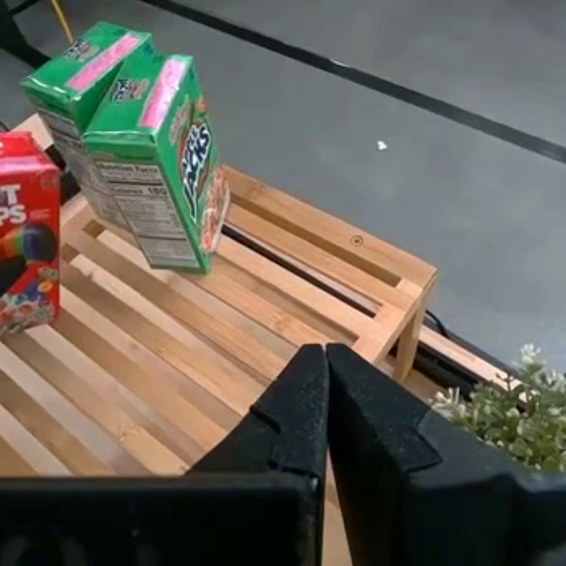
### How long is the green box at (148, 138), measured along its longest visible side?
13.3 cm

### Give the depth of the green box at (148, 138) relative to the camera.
26.4 cm

